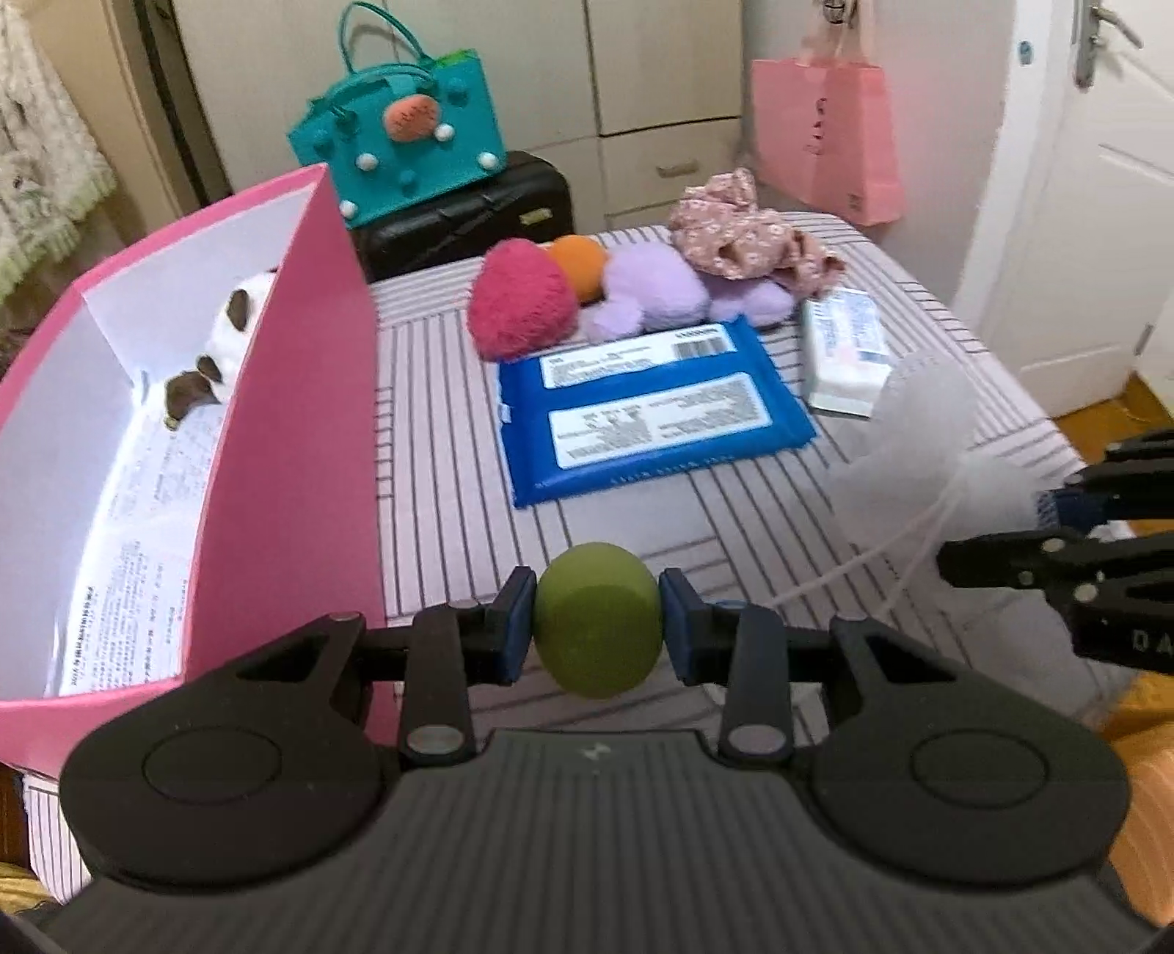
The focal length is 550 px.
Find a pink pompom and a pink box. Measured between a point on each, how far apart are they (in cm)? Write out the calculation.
Pink pompom: pixel (523, 306), depth: about 26.6 cm
Pink box: pixel (287, 538), depth: about 13.0 cm
Difference across the image: about 10.8 cm
Depth difference = 26.6 - 13.0 = 13.6 cm
Straight-line distance = sqrt(difference across the image^2 + depth difference^2) = sqrt(10.8^2 + 13.6^2) = 17.4 cm
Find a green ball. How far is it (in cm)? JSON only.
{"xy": [596, 601], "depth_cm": 13.8}
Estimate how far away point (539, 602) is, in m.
0.141
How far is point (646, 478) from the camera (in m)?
0.228
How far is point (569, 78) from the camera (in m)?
0.857
